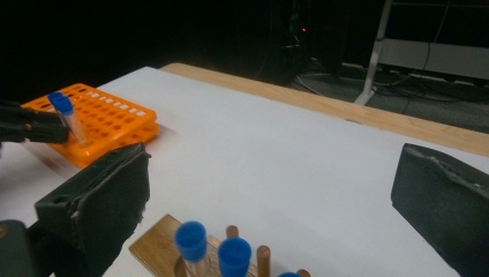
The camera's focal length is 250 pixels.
A straight line from the blue cap at 190,239 to the orange rack at 119,124 would be 12 inches long.
Between the orange rack and the blue cap at 190,239, the one closer to the camera is the blue cap.
